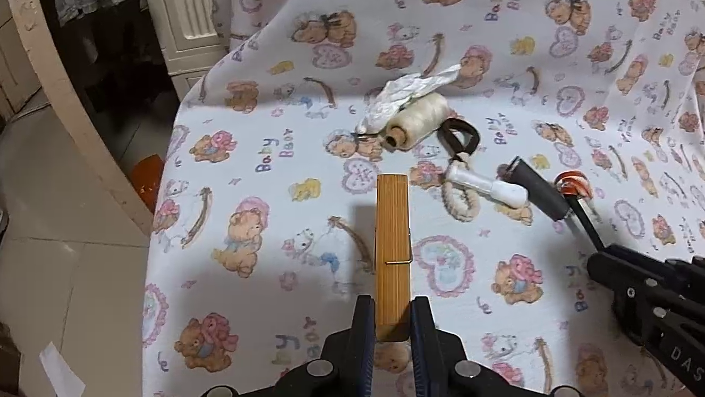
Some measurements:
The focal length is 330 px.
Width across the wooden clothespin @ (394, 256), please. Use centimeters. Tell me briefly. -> Around 1.4cm, I'd say.
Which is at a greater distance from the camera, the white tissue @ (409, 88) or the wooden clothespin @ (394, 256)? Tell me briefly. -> Looks like the white tissue.
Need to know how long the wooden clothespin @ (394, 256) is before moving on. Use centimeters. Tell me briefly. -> Around 7.0cm, longest side.
